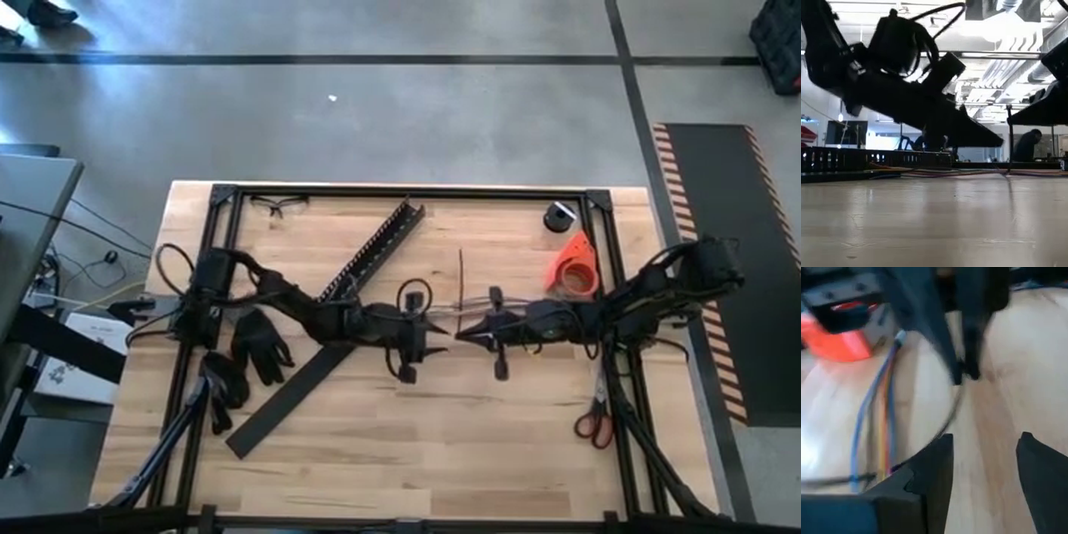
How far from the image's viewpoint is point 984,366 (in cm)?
24.8

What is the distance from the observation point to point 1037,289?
1.155ft

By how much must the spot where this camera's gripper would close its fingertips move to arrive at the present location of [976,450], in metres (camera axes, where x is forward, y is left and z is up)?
(0.068, -0.008, -0.017)

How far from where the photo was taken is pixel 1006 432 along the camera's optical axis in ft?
0.585

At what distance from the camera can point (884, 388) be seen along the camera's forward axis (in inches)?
10.98

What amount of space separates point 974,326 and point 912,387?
15.9cm

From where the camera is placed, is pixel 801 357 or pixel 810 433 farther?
pixel 801 357

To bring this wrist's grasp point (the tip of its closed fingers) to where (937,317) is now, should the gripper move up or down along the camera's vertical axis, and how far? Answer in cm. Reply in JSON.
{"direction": "up", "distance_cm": 5.9}

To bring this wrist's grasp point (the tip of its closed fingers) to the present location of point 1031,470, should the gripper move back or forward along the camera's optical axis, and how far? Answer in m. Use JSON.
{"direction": "back", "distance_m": 0.025}

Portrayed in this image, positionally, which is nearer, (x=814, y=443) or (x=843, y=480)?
(x=843, y=480)

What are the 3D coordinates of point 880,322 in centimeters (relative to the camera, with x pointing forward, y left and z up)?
(35.3, 7.5, 11.0)

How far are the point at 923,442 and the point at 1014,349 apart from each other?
144 millimetres

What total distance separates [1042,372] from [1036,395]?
0.031m

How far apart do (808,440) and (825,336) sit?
0.538ft

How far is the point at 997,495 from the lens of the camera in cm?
14.5

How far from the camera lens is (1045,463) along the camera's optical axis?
72 mm

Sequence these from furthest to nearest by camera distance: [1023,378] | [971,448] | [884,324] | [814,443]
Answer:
1. [884,324]
2. [814,443]
3. [1023,378]
4. [971,448]

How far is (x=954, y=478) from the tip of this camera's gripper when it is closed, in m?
0.066

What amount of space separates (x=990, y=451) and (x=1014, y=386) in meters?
0.072

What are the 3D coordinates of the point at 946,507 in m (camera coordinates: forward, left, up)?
(0.086, -0.004, -0.038)

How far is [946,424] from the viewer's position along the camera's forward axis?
0.205m

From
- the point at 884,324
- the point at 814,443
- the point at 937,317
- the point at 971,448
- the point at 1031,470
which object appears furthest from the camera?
the point at 884,324

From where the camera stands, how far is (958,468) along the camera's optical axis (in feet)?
0.557

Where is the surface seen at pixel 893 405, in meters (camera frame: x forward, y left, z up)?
(0.250, 0.041, -0.006)

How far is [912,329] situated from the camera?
6.18 inches

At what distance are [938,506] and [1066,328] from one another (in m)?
0.258
